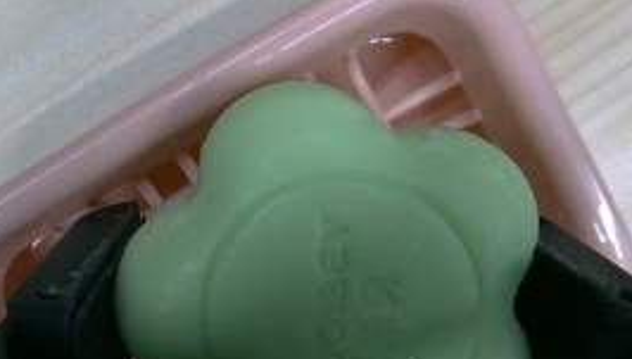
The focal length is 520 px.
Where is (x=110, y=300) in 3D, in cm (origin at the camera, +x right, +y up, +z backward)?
(-3.1, -1.8, -7.3)

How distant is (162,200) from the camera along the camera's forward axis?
10.2cm

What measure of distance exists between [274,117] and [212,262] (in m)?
0.02

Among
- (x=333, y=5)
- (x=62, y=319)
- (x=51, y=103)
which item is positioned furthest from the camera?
(x=51, y=103)

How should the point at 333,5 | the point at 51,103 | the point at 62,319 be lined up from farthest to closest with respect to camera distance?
the point at 51,103
the point at 333,5
the point at 62,319

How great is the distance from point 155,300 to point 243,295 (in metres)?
0.01

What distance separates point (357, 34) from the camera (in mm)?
98

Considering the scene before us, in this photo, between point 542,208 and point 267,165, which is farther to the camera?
point 542,208

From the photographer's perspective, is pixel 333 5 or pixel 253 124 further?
pixel 333 5

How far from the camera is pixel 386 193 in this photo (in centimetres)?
7.0

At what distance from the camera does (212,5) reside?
0.388 feet

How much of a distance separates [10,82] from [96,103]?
0.02m

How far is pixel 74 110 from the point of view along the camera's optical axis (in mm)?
115

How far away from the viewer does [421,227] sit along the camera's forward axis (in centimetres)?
7.1

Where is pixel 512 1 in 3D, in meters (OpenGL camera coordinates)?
(0.046, 0.042, -0.128)

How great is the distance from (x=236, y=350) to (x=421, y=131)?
0.04 m

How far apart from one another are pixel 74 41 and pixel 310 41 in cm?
5.8

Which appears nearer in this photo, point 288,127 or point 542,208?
point 288,127

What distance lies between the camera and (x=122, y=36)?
0.12 metres

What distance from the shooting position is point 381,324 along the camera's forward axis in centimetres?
7.1

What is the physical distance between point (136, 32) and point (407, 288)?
8.5cm

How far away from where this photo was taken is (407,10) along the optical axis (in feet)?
0.32

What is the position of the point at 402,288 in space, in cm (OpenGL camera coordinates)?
(1.2, -1.5, -7.1)
